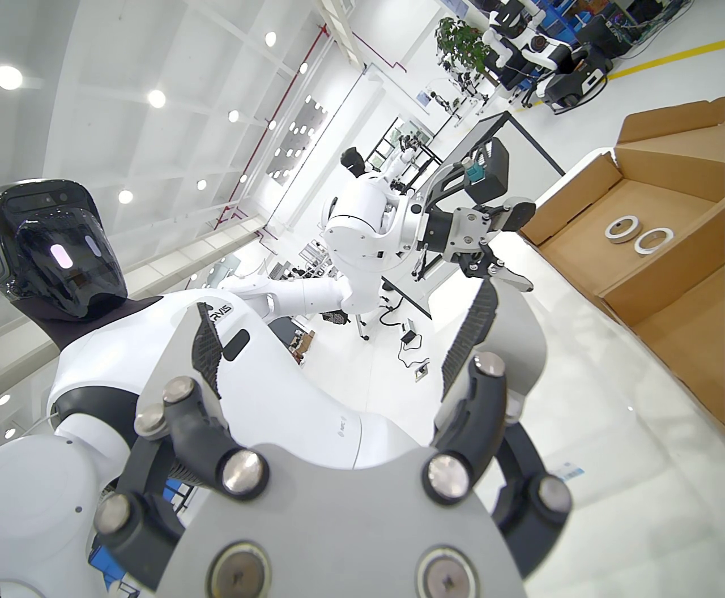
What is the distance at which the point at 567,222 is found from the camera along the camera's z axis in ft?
1.824

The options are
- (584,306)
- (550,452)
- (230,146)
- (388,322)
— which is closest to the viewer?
(550,452)

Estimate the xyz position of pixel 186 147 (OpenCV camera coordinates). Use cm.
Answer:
(-255.6, -221.1, 420.3)

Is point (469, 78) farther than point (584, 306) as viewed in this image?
Yes

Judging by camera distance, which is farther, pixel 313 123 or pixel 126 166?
pixel 313 123

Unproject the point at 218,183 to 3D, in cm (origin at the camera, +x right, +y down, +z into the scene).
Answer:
(-255.8, -204.9, 531.3)

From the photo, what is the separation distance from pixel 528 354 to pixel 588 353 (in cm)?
40.0

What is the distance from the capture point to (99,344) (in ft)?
1.161

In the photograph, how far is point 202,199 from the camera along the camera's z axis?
17.347ft

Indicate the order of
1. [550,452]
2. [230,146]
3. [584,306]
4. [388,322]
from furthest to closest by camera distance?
1. [230,146]
2. [388,322]
3. [584,306]
4. [550,452]

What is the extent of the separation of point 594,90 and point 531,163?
2839 mm

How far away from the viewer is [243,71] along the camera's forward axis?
4116 millimetres

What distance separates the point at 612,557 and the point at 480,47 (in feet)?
14.045

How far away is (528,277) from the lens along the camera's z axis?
558 millimetres

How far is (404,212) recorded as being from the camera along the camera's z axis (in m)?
0.354

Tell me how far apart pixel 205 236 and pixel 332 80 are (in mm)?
4105

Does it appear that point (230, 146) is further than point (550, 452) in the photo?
Yes

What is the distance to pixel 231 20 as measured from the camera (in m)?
3.389

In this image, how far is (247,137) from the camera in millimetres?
5255

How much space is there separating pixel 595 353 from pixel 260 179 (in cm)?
652.2

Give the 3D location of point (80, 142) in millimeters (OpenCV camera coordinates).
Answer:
(-3025, -1650, 2894)

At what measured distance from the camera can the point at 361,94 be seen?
5.196 meters

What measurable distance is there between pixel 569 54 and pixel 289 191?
193.54 inches
